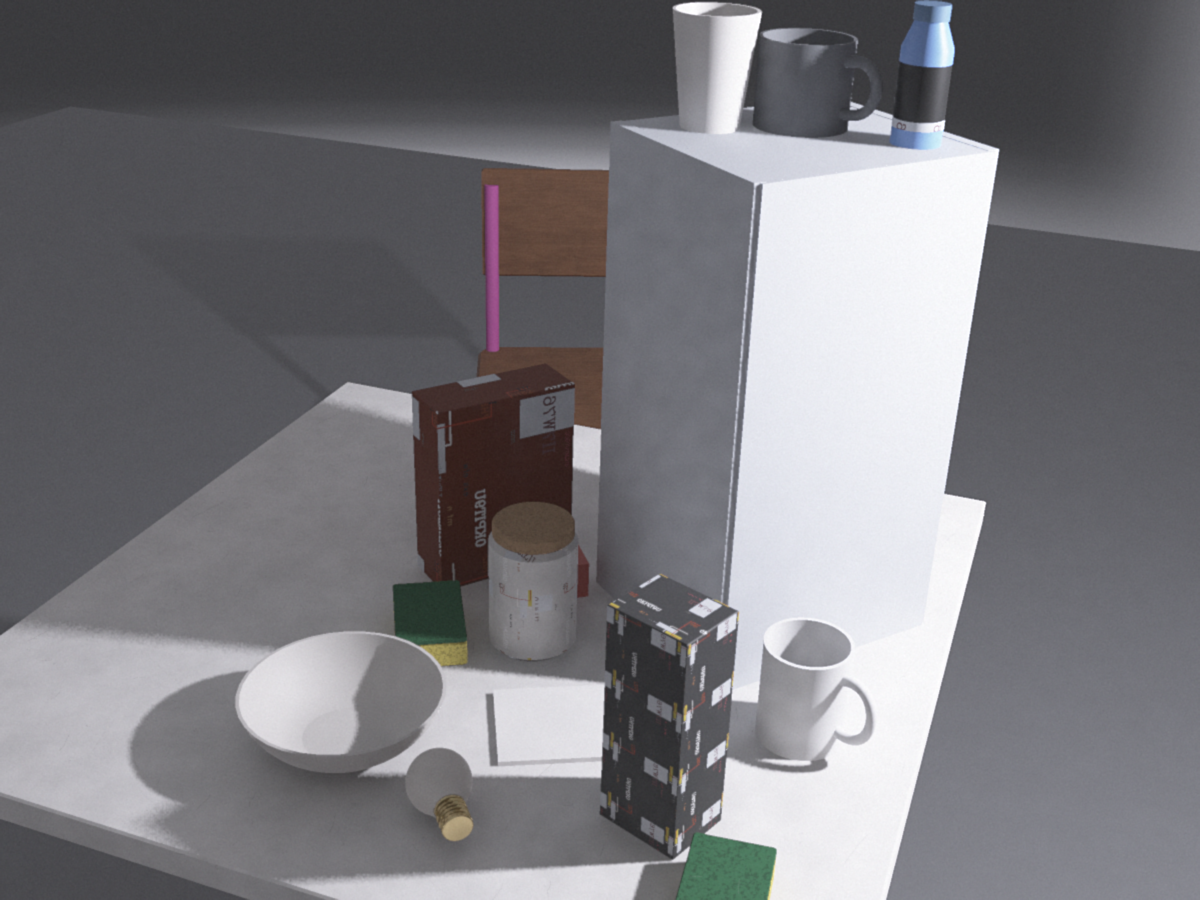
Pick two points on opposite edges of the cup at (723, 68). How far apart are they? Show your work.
Physical span ≈ 6.4 cm
Opposite edges: (676, 68), (750, 68)
Span in the image = 750 - 676 = 74 px
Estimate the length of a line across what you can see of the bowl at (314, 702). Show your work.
Physical span ≈ 17.5 cm
Opposite edges: (236, 702), (442, 702)
Span in the image = 442 - 236 = 206 px
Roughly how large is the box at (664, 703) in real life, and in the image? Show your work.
Physical span ≈ 21.7 cm
Opposite edges: (653, 847), (675, 581)
Span in the image = √((675 - 653)² + (847 - 581)²) = 267 px
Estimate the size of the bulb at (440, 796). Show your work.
Physical span ≈ 4.8 cm
Opposite edges: (425, 812), (469, 769)
Span in the image = √((469 - 425)² + (812 - 769)²) = 62 px
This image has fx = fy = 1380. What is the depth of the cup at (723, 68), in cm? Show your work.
Depth = focal length × physical span / span in the image = 1380 × 6.4 / 74 = 119.4 cm
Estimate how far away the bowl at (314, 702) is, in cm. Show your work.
Depth = focal length × physical span / span in the image = 1380 × 17.5 / 206 = 117.2 cm
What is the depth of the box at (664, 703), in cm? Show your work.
Depth = focal length × physical span / span in the image = 1380 × 21.7 / 267 = 112.2 cm
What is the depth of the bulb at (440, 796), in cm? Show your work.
Depth = focal length × physical span / span in the image = 1380 × 4.8 / 62 = 106.8 cm
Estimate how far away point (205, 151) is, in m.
6.102
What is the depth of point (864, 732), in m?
1.165
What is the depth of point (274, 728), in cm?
119.4
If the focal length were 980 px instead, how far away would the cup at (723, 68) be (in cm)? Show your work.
Depth = focal length × physical span / span in the image = 980 × 6.4 / 74 = 84.8 cm
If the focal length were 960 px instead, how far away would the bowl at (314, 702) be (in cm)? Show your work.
Depth = focal length × physical span / span in the image = 960 × 17.5 / 206 = 81.6 cm
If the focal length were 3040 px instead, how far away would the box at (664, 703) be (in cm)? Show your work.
Depth = focal length × physical span / span in the image = 3040 × 21.7 / 267 = 247.1 cm
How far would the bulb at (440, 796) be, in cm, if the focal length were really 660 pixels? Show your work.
Depth = focal length × physical span / span in the image = 660 × 4.8 / 62 = 51.1 cm
